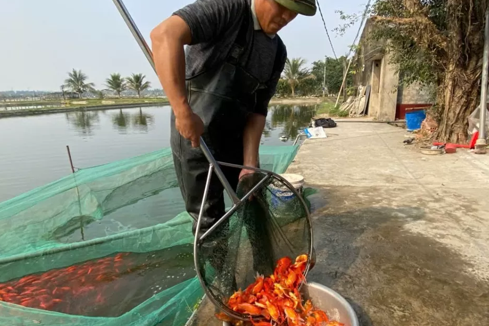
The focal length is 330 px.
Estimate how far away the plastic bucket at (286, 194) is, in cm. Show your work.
Edges: (270, 188), (303, 188)
Physical size ≈ 20.5 cm
Size in the image = 303 - 270 = 33 px
Distance from the camera = focal length · physical size / size in the image = 330 · 20.5 / 33 = 205.0 cm
